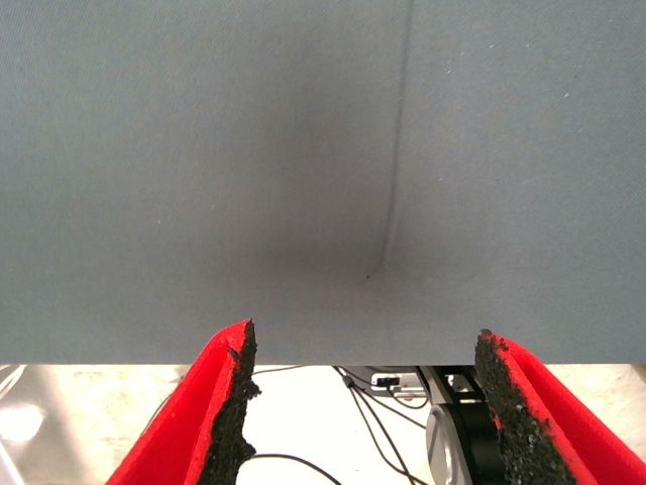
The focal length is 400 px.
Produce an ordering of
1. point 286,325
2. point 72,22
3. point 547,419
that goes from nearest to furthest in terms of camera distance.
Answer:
1. point 547,419
2. point 72,22
3. point 286,325

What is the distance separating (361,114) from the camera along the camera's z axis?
0.178m

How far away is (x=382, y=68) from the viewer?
0.553ft

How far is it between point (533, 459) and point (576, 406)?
0.013 meters

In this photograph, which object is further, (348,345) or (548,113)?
(348,345)

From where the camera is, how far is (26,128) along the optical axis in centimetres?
17.6

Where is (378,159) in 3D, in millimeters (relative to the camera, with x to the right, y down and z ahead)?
(23, -42, 188)

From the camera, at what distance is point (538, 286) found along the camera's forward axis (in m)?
0.227

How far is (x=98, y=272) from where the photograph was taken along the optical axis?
212mm

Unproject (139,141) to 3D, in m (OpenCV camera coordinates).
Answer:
(-0.087, -0.049, 0.180)

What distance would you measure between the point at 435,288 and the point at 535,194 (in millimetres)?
72

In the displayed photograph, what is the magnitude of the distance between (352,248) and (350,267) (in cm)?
1.2

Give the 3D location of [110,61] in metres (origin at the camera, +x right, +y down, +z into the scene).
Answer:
(-0.092, -0.078, 0.164)

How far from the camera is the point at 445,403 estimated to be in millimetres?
579

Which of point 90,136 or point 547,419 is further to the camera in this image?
point 90,136

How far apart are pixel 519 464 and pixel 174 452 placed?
62 millimetres

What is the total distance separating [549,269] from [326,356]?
14.0 cm

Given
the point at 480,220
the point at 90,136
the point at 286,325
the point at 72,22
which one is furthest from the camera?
the point at 286,325

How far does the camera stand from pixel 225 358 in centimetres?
8.1

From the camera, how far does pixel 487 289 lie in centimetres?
22.7

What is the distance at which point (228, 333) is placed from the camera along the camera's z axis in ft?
0.285

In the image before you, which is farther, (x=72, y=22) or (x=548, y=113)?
(x=548, y=113)

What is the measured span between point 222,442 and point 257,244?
0.145m
